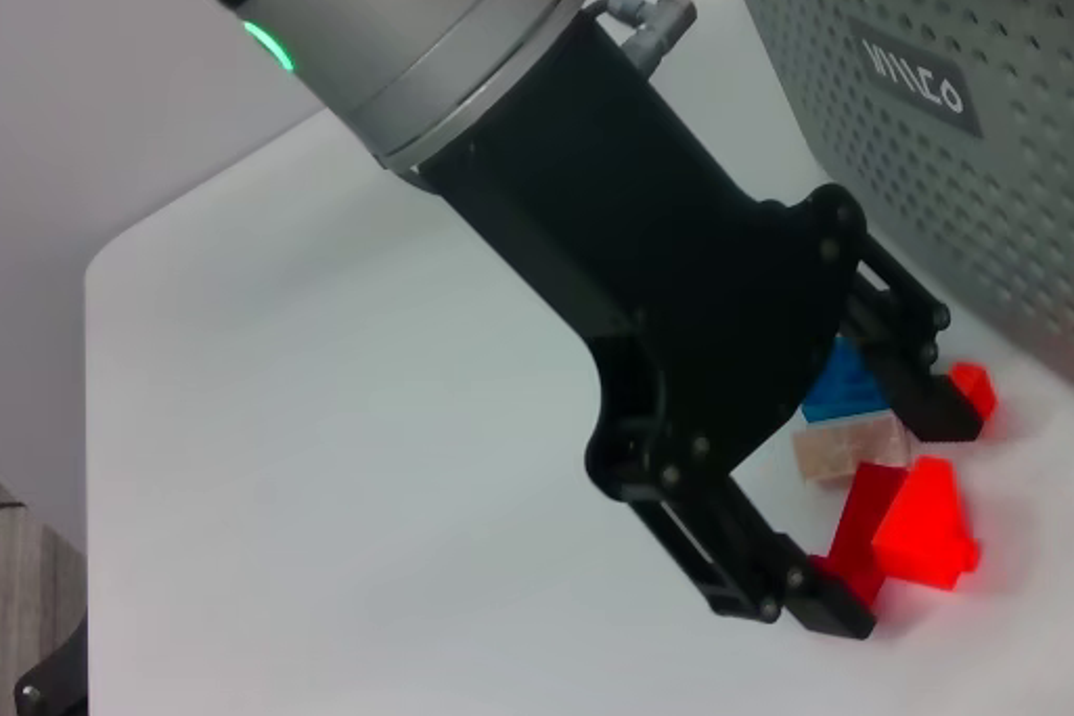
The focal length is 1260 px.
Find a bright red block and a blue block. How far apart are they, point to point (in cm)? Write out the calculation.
Bright red block: pixel (970, 377), depth ≈ 36.3 cm
Blue block: pixel (844, 390), depth ≈ 38.9 cm
Offset across the image ≈ 3.1 cm
Depth offset = 38.9 - 36.3 = 2.6 cm
Distance = √(offset across the image² + depth offset²) = √(3.1² + 2.6²) = 4.0 cm
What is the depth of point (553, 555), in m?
0.41
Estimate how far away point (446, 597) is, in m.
0.41
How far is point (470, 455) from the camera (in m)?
0.46
